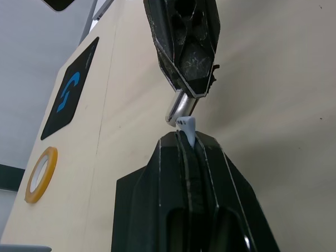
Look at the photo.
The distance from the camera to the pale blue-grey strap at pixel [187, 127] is 8.1 centimeters.
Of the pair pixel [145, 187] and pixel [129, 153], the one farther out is pixel [129, 153].
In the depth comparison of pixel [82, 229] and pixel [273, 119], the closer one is pixel [273, 119].
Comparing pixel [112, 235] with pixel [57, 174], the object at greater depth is pixel [57, 174].
